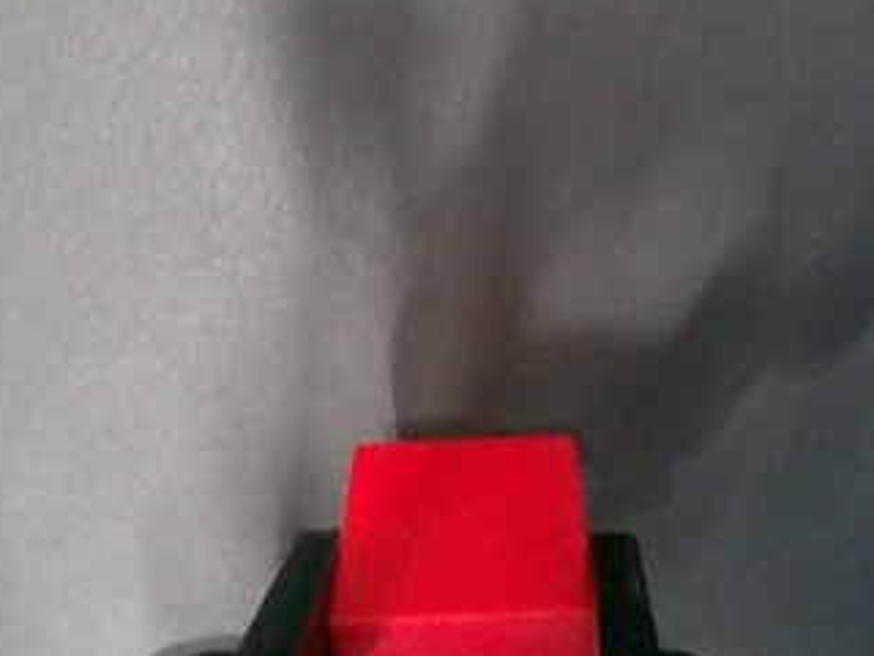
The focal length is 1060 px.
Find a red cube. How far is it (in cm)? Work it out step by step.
Location: (462, 630)
Edges: (332, 614), (591, 596)
Size in the image = √((591 − 332)² + (614 − 596)²) = 260 px
Actual size ≈ 3.3 cm
Depth = focal length × actual size ÷ size in the image = 1060 × 3.3 ÷ 260 = 13.5 cm
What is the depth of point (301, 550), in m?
0.151
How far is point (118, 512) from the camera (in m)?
0.189
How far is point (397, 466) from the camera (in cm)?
15.5
